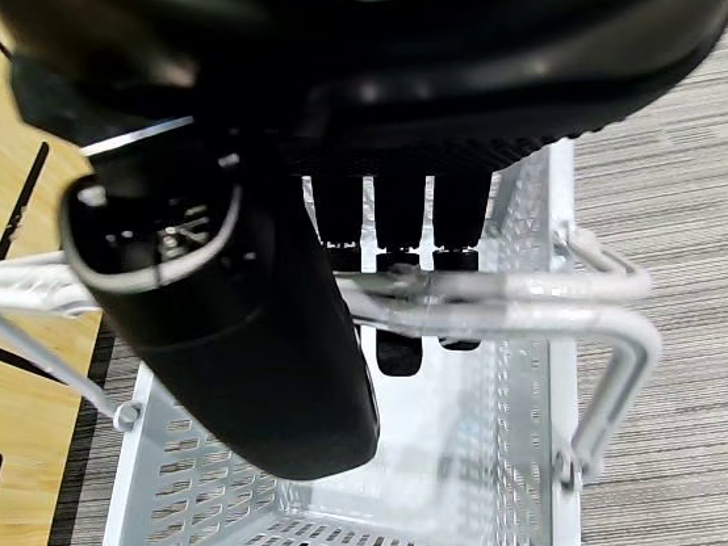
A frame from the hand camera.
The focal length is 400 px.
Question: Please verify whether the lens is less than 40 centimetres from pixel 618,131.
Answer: no

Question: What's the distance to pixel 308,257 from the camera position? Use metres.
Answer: 0.064 metres

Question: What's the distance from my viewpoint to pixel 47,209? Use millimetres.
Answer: 668 millimetres

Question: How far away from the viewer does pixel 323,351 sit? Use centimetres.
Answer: 6.7 centimetres

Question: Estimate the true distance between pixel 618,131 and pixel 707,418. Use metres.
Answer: 0.578 metres

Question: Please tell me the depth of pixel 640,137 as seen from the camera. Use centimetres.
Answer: 80.6 centimetres

